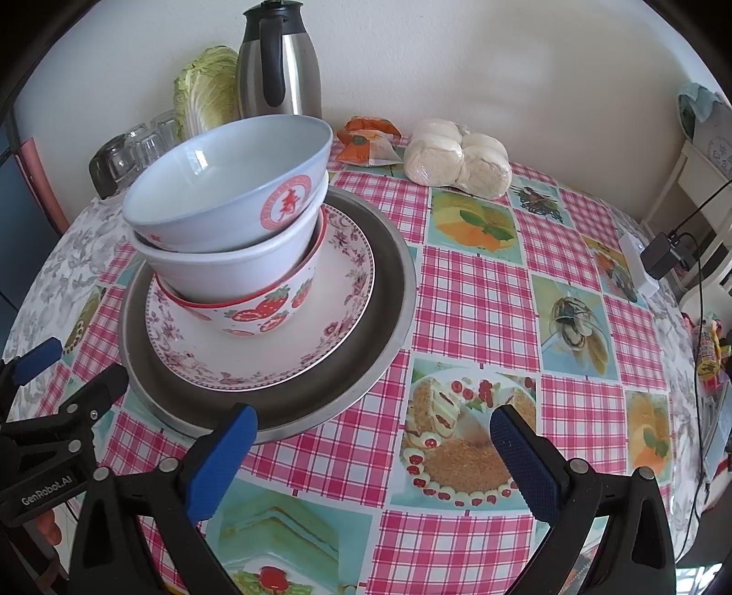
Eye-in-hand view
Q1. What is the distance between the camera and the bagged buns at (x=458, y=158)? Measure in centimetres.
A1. 29.7 cm

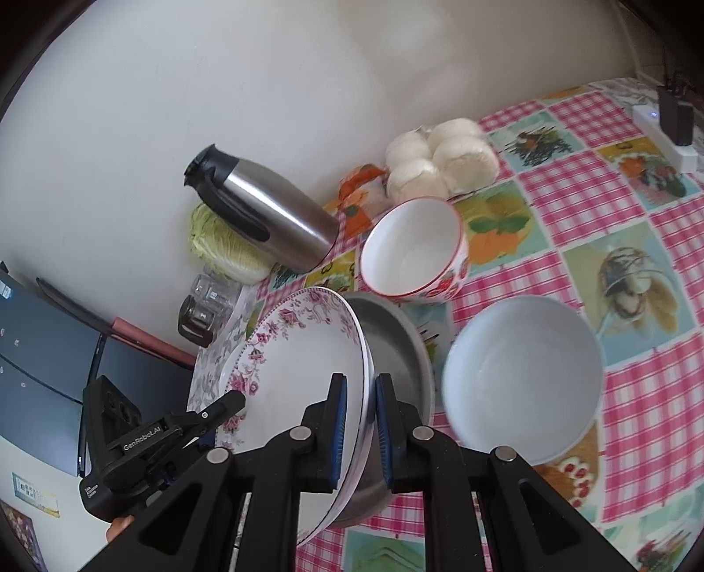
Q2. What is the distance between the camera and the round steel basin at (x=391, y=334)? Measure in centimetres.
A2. 23.8 cm

